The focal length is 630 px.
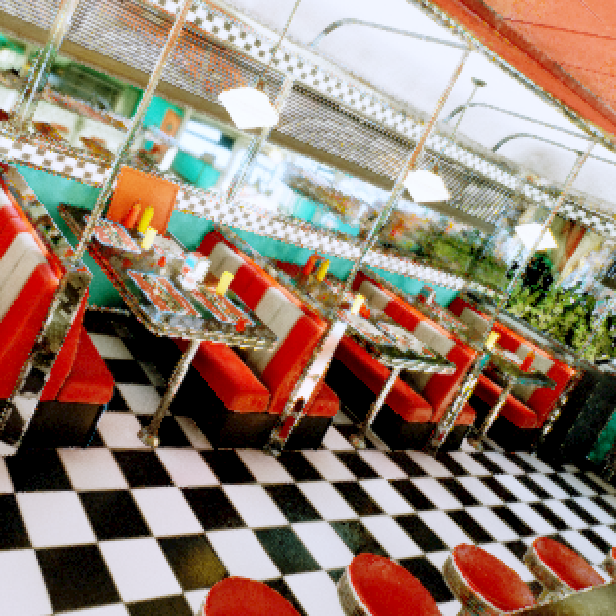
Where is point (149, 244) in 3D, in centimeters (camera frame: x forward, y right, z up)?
(448, -116, 47)

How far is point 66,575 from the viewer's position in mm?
2941

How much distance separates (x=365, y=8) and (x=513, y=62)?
3.71ft

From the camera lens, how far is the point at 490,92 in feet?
17.9

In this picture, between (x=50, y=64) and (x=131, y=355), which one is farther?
(x=131, y=355)

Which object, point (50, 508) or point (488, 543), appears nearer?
point (50, 508)

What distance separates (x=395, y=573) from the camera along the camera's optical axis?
2.72 meters

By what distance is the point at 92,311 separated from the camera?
520 centimetres

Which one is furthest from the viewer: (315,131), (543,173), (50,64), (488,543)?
(543,173)

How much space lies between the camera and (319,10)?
472 centimetres

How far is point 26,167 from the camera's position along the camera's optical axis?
4203mm

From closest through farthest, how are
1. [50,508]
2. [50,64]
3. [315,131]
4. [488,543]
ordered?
[50,508]
[50,64]
[488,543]
[315,131]

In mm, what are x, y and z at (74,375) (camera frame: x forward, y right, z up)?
(3465, -1296, -358)

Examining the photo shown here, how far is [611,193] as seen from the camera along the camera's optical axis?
7.22 m

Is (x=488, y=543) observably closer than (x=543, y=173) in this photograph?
Yes

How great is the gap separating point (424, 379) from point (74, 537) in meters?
3.72

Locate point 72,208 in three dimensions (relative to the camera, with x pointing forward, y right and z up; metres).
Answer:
(4.49, -1.76, 0.74)

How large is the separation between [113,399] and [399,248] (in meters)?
4.02

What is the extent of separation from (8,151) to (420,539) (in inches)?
154

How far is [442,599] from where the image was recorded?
4.36 m

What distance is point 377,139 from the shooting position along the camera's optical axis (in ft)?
20.5

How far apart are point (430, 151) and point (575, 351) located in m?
2.91

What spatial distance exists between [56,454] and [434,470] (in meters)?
3.51
